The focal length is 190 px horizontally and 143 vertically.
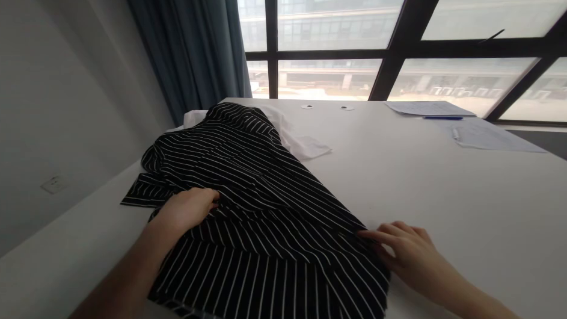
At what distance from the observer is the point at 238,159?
1.422ft

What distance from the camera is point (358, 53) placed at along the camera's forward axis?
1217mm

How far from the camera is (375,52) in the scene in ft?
3.84

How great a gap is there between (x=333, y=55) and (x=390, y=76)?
453 millimetres

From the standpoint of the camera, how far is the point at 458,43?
122.6 cm

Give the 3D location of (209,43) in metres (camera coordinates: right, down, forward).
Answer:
(-0.487, -1.022, 1.066)

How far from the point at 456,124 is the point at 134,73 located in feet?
5.99

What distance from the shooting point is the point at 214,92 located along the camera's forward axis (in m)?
1.33

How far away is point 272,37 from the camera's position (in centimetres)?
111.8

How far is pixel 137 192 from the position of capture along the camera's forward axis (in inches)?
17.15

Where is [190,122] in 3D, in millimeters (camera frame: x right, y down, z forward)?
(-302, -159, 567)

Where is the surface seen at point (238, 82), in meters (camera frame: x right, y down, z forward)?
(-0.314, -0.721, 1.205)

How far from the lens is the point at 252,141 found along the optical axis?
472 millimetres

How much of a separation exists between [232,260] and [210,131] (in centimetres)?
37.8

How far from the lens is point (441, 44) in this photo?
3.917 feet

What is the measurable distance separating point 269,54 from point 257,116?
109.7 centimetres
